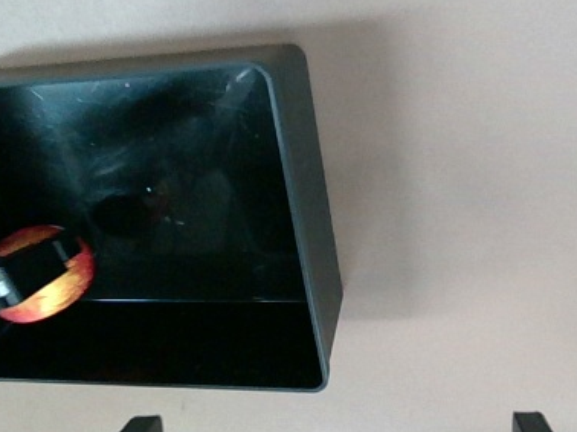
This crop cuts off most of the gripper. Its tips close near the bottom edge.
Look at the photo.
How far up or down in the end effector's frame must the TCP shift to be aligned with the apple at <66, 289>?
Move the gripper 1.4 in down.
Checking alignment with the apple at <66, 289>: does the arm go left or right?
Easy: left.
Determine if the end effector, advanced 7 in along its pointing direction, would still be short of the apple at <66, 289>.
yep
